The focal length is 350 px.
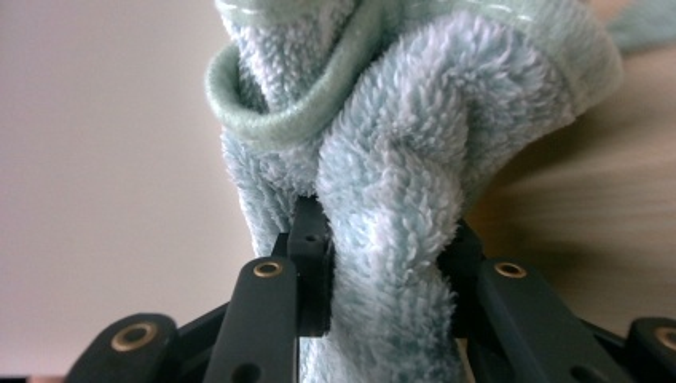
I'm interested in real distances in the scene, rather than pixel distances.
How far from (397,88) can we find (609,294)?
7.7 centimetres

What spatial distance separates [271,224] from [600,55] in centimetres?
8.2

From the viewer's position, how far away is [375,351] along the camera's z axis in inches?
2.77

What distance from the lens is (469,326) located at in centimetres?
7.6

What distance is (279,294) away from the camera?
64mm

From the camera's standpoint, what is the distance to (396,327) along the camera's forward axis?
6.9 cm

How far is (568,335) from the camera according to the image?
53 millimetres

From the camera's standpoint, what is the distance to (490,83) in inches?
2.60

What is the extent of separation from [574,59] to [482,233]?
0.056 metres

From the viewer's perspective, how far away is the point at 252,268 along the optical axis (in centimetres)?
7.2

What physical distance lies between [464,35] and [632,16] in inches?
2.54

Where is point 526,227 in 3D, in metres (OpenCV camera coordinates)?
(0.061, 0.012, 0.111)

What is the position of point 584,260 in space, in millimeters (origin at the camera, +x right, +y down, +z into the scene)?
(68, 19, 94)

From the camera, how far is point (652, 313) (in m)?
0.079

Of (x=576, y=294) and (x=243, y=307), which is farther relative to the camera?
(x=576, y=294)

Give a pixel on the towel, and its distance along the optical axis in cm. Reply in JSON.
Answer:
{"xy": [391, 200], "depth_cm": 6.8}

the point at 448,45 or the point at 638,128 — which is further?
the point at 638,128
